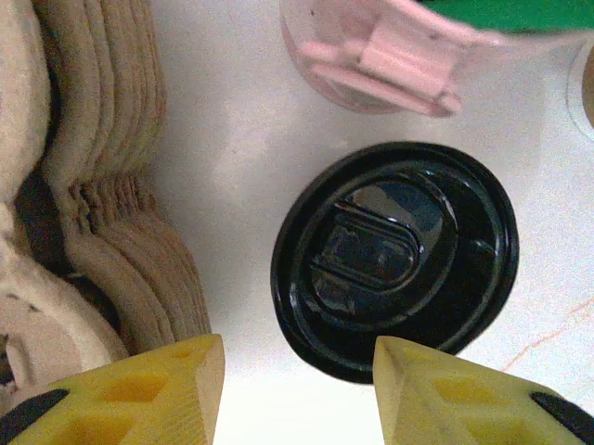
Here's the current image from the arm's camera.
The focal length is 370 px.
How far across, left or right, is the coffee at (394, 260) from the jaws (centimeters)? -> Right by 3.9 centimeters
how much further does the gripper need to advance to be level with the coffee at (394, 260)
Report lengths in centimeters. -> 6.0 centimeters
